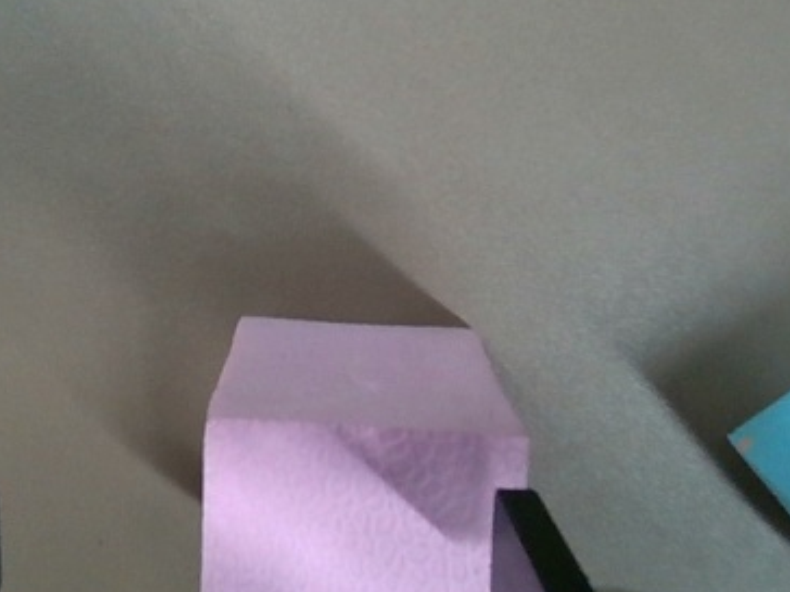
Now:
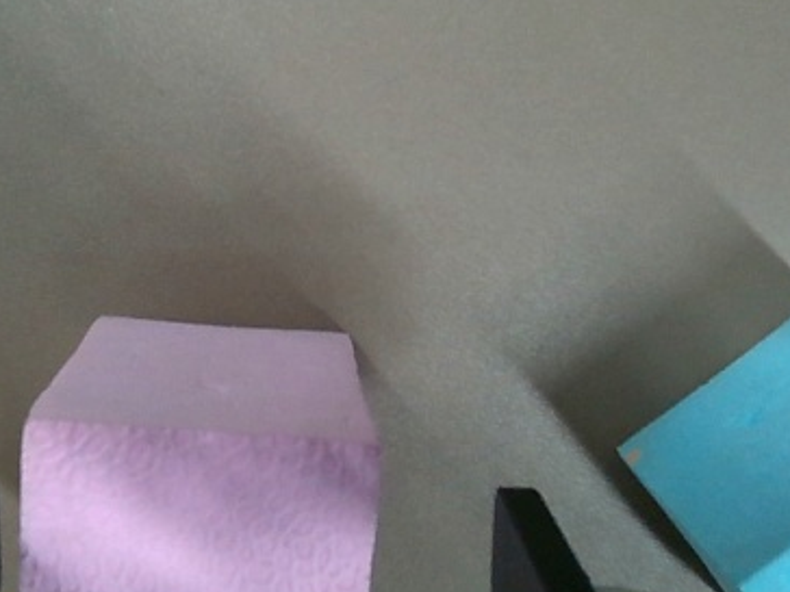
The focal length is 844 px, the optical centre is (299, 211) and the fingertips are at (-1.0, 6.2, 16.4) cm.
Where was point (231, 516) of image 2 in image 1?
[391, 502]
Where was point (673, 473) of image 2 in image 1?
[786, 462]
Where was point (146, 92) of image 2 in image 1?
[275, 109]
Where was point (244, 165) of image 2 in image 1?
[367, 174]
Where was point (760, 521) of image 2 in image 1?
out of view
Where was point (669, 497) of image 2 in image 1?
[782, 484]
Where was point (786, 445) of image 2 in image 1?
out of view
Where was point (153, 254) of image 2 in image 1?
[284, 257]
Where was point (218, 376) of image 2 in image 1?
[365, 373]
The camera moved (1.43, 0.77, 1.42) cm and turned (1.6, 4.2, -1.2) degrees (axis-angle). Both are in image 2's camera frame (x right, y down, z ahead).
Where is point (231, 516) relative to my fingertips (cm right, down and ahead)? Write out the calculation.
Same point in image 1: (391, 502)
Lens distortion: small
Without the rotation = (391, 502) rotated by (-1.6, -4.2, 1.2) degrees = (323, 528)
Shift in x = 323 - 231 = 92 px
Pixels from centre = 323 - 299 = 24 px
Depth = (focal length * move right - pixels from centre * move ahead) / shift = (844 * 1.43 - 24 * 1.42) / 92 = (1206.92 - 34.08) / 92 = 1172.84 / 92 = 12.7 cm
Right of the camera = (x - centre x) * depth / focal length = (231 - 299) * 12.7 / 844 = -1.0 cm
Down from the camera = (y - centre y) * depth / focal length = (516 - 211) * 12.7 / 844 = 4.6 cm
From the fingertips = (right, down, depth) - fingertips = (-1.0, 4.6, 12.7) - (-1.0, 6.2, 16.4) = (0.0, -1.6, -3.7) cm
Between the fingers? no
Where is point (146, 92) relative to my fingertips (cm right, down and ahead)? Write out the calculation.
Same point in image 1: (275, 109)
Lens distortion: small
Without the rotation = (275, 109) rotated by (-1.6, -4.2, 1.2) degrees = (215, 131)
Shift in x = 215 - 146 = 69 px
Pixels from centre = 215 - 299 = -84 px
Depth = (focal length * move right - pixels from centre * move ahead) / shift = (844 * 1.43 - (-84) * 1.42) / 69 = (1206.92 - (-119.28)) / 69 = 1326.2 / 69 = 19.2 cm
Right of the camera = (x - centre x) * depth / focal length = (146 - 299) * 19.2 / 844 = -3.5 cm
Down from the camera = (y - centre y) * depth / focal length = (92 - 211) * 19.2 / 844 = -2.7 cm
From the fingertips = (right, down, depth) - fingertips = (-3.5, -2.7, 19.2) - (-1.0, 6.2, 16.4) = (-2.5, -8.9, 2.8) cm
Between the fingers? no
